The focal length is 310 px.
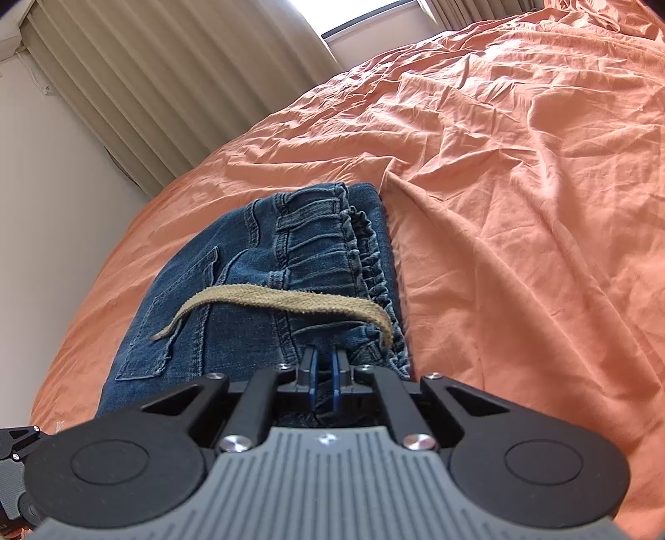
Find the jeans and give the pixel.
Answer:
(258,290)

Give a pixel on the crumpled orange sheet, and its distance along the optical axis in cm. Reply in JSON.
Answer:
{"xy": [519, 187], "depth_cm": 18.4}

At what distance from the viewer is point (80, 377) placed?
0.412 m

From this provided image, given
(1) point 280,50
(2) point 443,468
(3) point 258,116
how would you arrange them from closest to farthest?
(2) point 443,468
(1) point 280,50
(3) point 258,116

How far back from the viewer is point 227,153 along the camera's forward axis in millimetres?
752

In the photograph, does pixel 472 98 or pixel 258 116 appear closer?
pixel 472 98

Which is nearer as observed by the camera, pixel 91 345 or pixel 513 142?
pixel 513 142

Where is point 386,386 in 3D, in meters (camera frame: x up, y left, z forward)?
(-0.031, -0.016, 0.084)

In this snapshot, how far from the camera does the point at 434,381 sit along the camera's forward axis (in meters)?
0.085

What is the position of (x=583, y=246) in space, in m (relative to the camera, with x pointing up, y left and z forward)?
(0.018, -0.141, 0.129)

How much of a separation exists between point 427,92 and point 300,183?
0.226m

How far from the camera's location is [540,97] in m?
0.217

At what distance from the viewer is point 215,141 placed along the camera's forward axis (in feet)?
4.822

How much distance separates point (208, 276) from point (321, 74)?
1390 mm

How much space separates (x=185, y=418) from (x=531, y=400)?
0.128 meters

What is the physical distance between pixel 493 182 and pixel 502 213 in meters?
0.038

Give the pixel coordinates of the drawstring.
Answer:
(287, 300)

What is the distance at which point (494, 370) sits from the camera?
0.123 metres

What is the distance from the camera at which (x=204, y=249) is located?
0.269 metres

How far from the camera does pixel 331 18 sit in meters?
1.204
